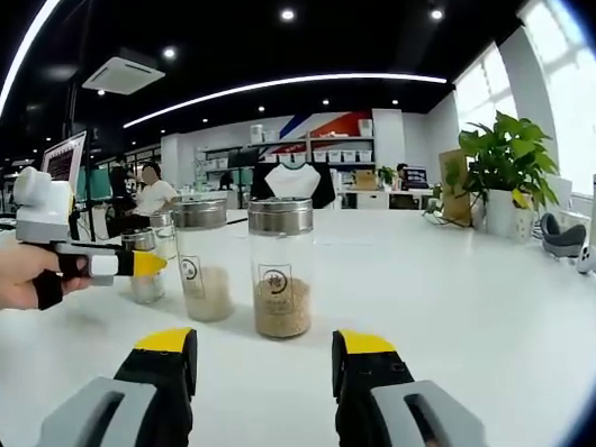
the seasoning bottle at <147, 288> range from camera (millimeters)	258
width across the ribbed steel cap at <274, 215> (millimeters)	26
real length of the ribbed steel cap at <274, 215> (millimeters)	49
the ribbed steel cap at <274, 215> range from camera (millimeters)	174
